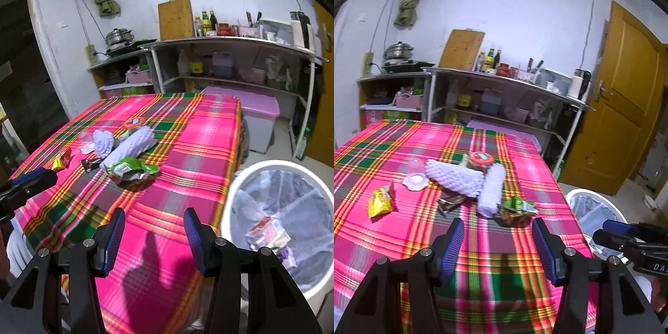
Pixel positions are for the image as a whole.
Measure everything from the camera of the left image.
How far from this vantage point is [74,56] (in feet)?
3.241

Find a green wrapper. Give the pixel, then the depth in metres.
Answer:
[132,168], 0.199 metres

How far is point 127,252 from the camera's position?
0.154 m

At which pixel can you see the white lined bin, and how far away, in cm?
(285, 219), 26.9 cm

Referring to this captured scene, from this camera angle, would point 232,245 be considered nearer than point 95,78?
Yes

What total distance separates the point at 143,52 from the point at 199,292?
1.184m

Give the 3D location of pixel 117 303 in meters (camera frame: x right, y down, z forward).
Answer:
(-0.047, 0.138, 0.109)

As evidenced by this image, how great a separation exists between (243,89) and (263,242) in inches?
43.25

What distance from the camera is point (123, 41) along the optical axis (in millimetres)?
1157

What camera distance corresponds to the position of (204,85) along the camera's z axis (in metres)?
1.185

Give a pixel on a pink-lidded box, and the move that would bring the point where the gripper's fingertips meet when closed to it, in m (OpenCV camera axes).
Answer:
[254, 110], offset (0.503, -0.354, 0.617)

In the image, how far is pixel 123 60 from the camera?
1132mm

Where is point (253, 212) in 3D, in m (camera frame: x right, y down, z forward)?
(0.184, 0.092, 0.287)

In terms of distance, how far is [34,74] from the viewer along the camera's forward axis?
1.783m

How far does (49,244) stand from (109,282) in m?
0.116

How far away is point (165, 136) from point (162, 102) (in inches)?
7.67

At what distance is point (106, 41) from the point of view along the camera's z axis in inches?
45.54

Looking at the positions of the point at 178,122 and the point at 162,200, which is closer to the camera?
the point at 162,200

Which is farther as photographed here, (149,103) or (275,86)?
(275,86)

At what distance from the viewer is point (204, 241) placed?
0.257 feet
